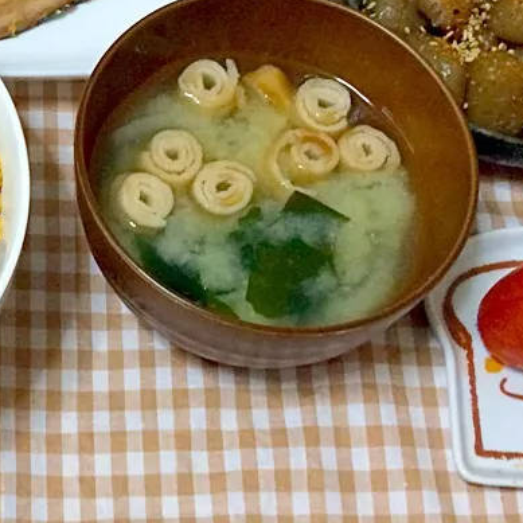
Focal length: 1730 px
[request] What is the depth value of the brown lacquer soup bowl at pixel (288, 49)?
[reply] around 20.3 inches
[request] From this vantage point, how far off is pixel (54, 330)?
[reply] around 20.0 inches
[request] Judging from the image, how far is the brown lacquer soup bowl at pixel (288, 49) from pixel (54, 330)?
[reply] around 4.3 inches
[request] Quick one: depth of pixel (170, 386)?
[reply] around 19.7 inches
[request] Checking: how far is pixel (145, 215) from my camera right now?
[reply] around 19.6 inches
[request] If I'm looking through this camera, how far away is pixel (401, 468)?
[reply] around 19.4 inches
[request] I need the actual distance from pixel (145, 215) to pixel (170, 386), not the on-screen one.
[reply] around 2.0 inches
